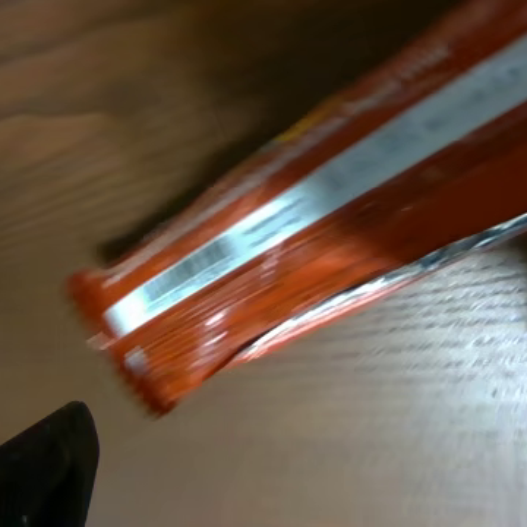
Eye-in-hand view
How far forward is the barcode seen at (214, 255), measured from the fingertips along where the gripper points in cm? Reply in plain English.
It's 3.5 cm.
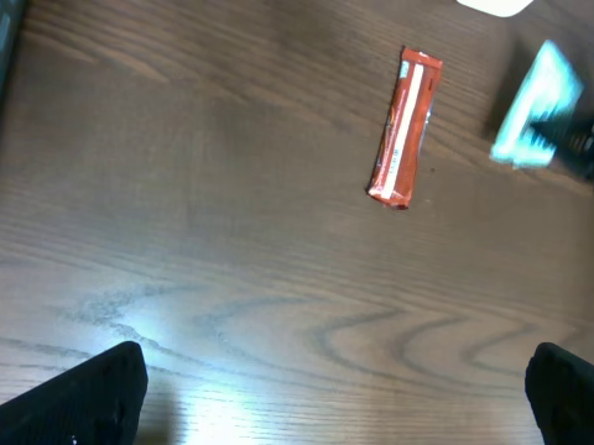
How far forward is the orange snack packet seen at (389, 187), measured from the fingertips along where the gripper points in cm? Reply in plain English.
It's 34.3 cm.
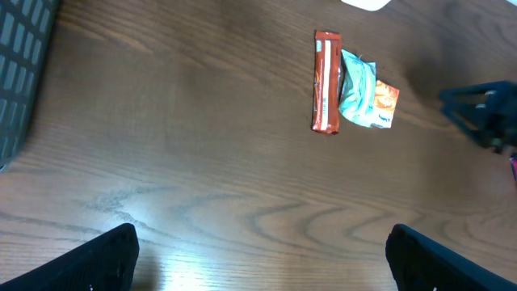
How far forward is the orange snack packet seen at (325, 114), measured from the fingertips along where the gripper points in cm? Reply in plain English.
It's 35.4 cm.
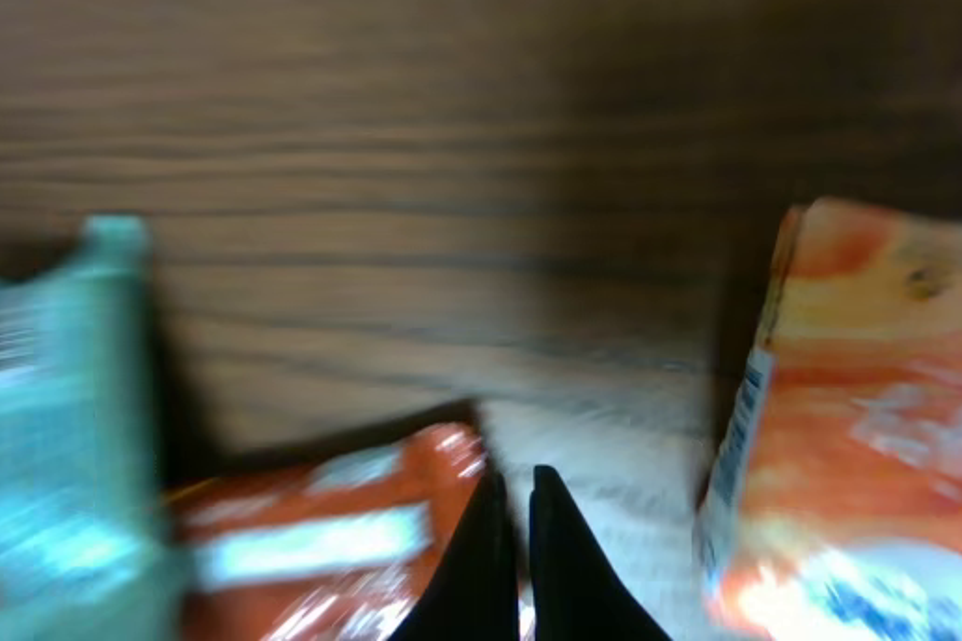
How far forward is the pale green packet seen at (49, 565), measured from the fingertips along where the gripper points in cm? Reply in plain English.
It's 1.7 cm.
